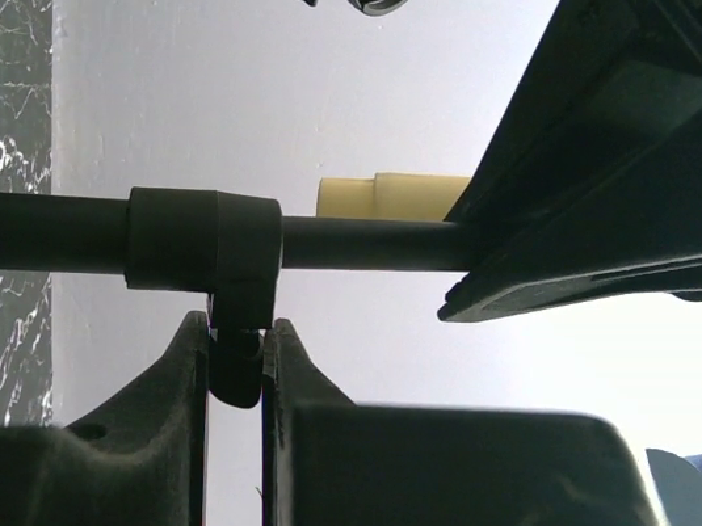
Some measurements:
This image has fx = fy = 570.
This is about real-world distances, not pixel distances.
Could you work out the distance between the point at (595, 424) and the point at (192, 517)?
approximately 5.4 centimetres
What's the depth of the point at (255, 253) in this frame?
approximately 11.3 centimetres
How far away from the viewer does the point at (417, 194) sit?
approximately 19.4 centimetres
Of the two, the point at (169, 242) and the point at (192, 517), which is closest to the camera?
the point at (192, 517)
Please report the distance between the lens and the point at (118, 210).
approximately 10.9 centimetres
